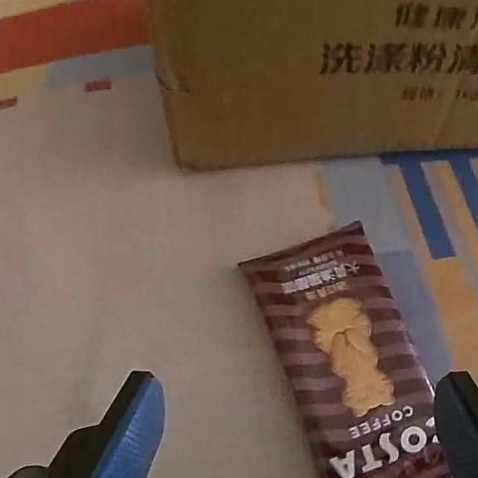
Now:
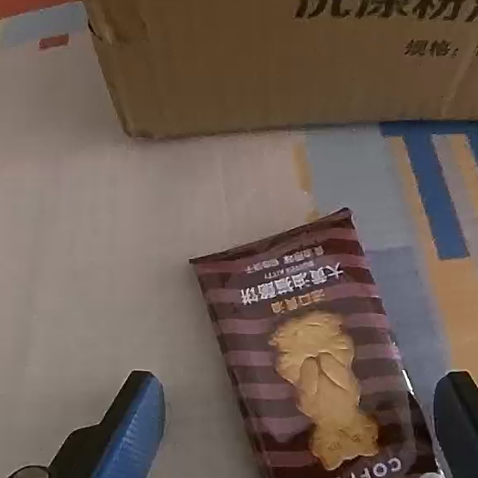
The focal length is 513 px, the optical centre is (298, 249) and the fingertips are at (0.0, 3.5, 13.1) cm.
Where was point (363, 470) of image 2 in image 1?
[384, 415]
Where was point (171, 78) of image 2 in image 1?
[221, 121]
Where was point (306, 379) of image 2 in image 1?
[336, 348]
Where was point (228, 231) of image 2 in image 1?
[266, 240]
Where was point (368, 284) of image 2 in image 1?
[379, 276]
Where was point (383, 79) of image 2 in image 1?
[384, 119]
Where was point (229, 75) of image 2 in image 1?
[266, 118]
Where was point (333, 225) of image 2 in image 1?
[348, 233]
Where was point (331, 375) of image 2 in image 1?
[355, 344]
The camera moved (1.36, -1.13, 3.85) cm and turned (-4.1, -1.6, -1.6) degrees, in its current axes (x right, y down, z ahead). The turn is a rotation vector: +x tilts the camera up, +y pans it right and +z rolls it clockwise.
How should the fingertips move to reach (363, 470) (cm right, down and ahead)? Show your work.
Match in image 1: (384, 415)
Lens distortion: large, but it has little effect on this depth
Corrected for the turn = (384, 415) rotated by (4.1, 1.6, 1.6) degrees = (393, 378)
Shift in y = 378 - 470 = -92 px
Pixels from centre = 378 - 249 = 129 px
Depth = (focal length · move down - pixels from centre · move ahead) / shift = (513 · (-1.13) - 129 · 3.85) / (-92) = (-579.69 - 496.65) / (-92) = -1076.34 / (-92) = 11.7 cm
Right of the camera ≈ 1.6 cm
Down from the camera ≈ 5.4 cm
From the fingertips = (right, down, depth) - fingertips = (1.6, 5.4, 11.7) - (0.0, 3.5, 13.1) = (1.6, 1.9, -1.4) cm
Between the fingers? maybe
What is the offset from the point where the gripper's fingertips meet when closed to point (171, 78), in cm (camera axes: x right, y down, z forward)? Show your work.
Match in image 1: (221, 121)
Lens distortion: large, but it has little effect on this depth
Corrected for the turn = (221, 121) rotated by (4.1, 1.6, 1.6) degrees = (238, 80)
Shift in x = 238 - 171 = 67 px
Pixels from centre = 238 - 298 = -60 px
Depth = (focal length · move right - pixels from centre · move ahead) / shift = (513 · 1.36 - (-60) · 3.85) / 67 = (697.68 - (-231)) / 67 = 928.68 / 67 = 13.9 cm
Right of the camera ≈ -3.7 cm
Down from the camera ≈ -4.9 cm
From the fingertips = (right, down, depth) - fingertips = (-3.7, -4.9, 13.9) - (0.0, 3.5, 13.1) = (-3.7, -8.4, 0.8) cm
Between the fingers? no
